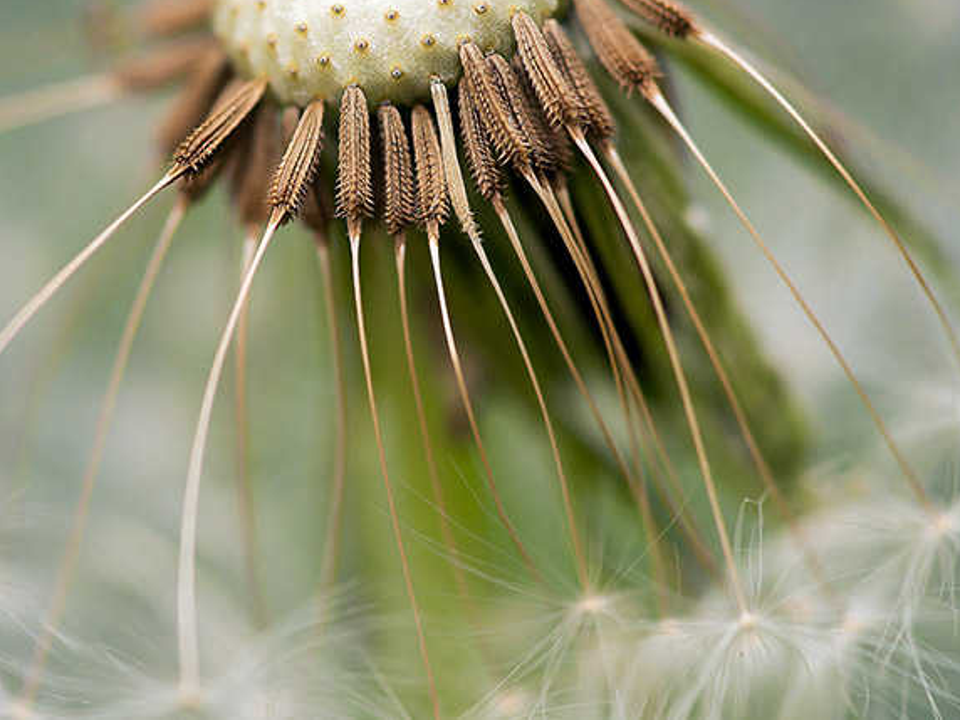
The camera depth at the spot at pixel 358,22 is 4.7 cm.
The distance from the camera to the cluster of brown seeds is 4.8 cm.
The estimated distance from the cluster of brown seeds at 406,141 to the spot at pixel 574,111 is 0.4 cm.
From the look of it, the brown seed at 354,163 is 4.7 cm from the camera.
Taking depth into account, the spot at pixel 915,554 and the brown seed at 354,163 are 1.9 cm apart.
Measured from the camera, the spot at pixel 537,281 is 5.2 cm away.
As the crow flies, the spot at pixel 537,281 to the spot at pixel 358,22 is 0.9 cm.
